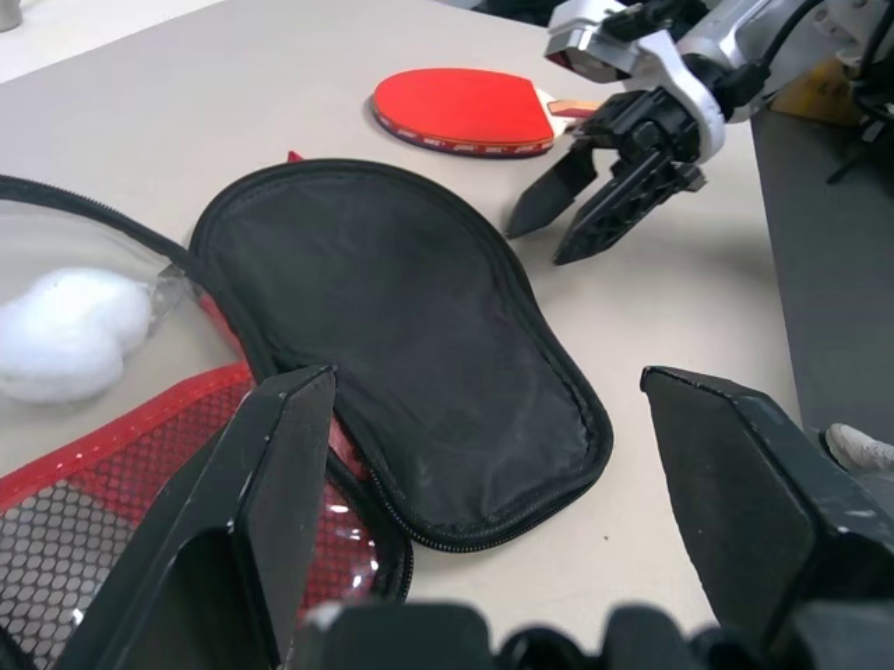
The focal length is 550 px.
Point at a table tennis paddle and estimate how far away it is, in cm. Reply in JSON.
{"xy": [454, 110], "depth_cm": 43.1}
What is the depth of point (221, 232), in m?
0.29
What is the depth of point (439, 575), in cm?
19.6
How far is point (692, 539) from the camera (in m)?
0.08
